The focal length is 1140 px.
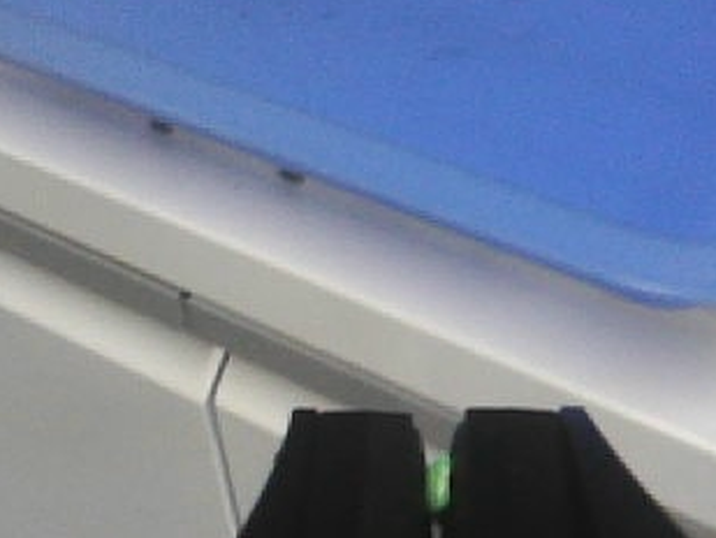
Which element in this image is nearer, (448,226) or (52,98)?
(448,226)

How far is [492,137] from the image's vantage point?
0.282m

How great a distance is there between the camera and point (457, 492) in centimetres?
10.2

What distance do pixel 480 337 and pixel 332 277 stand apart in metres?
0.039

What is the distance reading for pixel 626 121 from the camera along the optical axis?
28.3cm

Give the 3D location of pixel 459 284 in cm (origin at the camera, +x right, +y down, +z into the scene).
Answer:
(2.3, 0.3, 25.6)

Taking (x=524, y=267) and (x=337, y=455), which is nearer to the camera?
(x=337, y=455)

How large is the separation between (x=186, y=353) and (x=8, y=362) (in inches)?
3.57

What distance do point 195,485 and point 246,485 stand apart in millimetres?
25

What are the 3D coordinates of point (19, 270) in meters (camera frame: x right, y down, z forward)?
(-0.102, 0.000, 0.359)

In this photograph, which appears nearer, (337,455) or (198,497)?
(337,455)

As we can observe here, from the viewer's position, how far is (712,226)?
0.833 feet

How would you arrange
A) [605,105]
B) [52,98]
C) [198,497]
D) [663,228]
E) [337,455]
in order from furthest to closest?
[198,497] → [52,98] → [605,105] → [663,228] → [337,455]

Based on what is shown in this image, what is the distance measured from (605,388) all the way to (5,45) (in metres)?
0.160

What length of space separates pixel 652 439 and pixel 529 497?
13.6 centimetres

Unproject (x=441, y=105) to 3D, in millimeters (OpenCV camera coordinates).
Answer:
(21, -42, 292)

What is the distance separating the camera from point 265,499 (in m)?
0.105

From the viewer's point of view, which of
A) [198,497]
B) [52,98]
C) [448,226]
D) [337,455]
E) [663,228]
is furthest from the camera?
[198,497]

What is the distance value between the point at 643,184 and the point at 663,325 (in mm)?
41

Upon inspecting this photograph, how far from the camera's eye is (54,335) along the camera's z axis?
35.5 centimetres

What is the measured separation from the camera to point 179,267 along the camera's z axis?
29.1 cm

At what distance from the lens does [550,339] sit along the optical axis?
9.58 inches

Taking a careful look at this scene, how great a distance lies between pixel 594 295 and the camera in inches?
9.75
